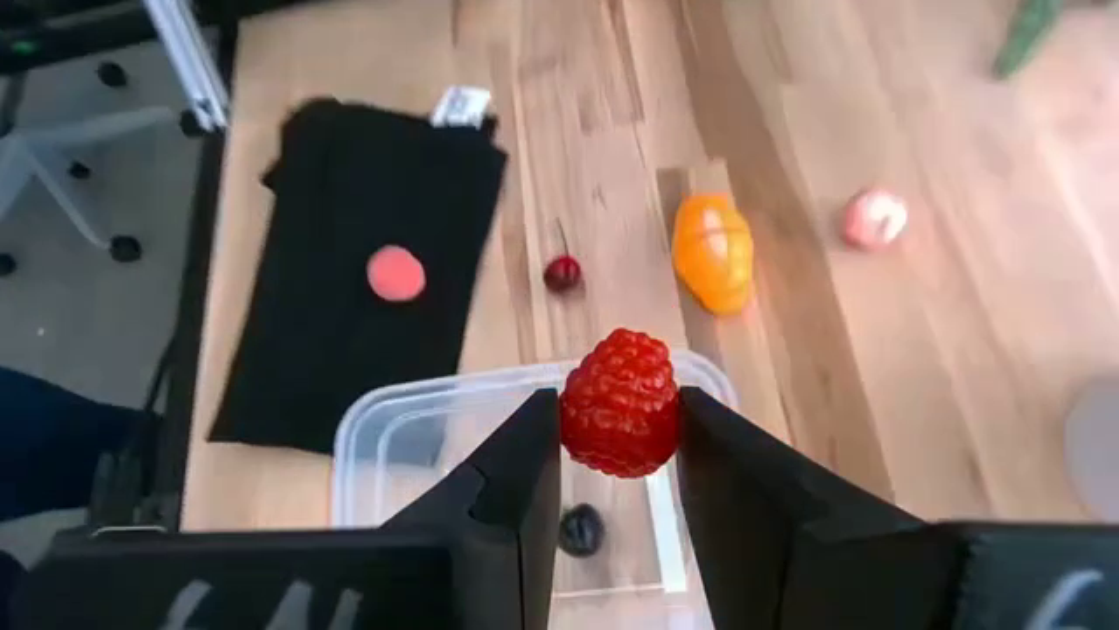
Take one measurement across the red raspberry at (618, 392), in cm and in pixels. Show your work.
Physical size ~ 2.9 cm
Endpoints: (616, 330), (622, 478)
Size in the image = sqrt((622 - 616)**2 + (478 - 330)**2) = 148 px
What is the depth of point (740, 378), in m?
0.319
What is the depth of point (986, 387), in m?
0.297
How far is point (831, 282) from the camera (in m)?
0.328
